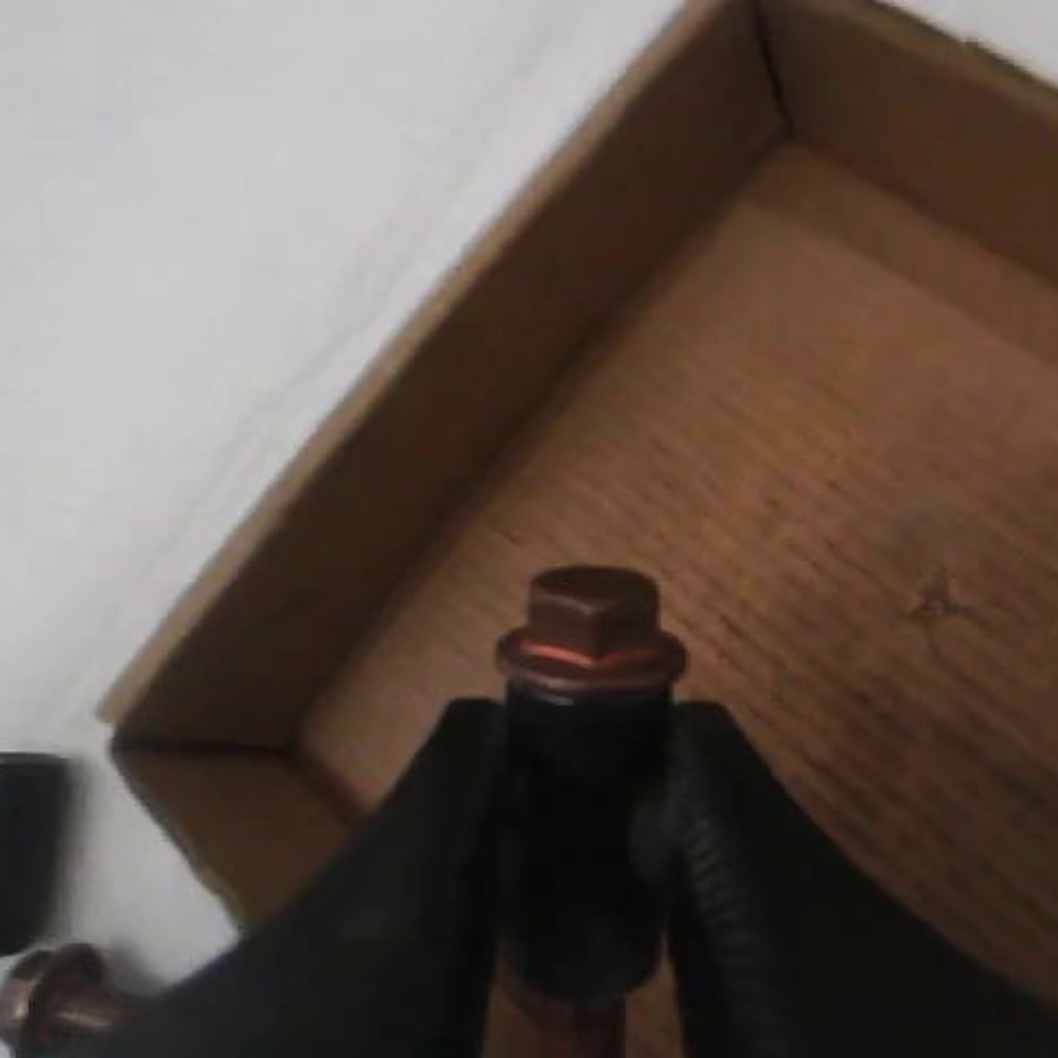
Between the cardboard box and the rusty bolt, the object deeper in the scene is the cardboard box.
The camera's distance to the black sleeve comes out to 103 millimeters.
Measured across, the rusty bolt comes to 16 millimeters.
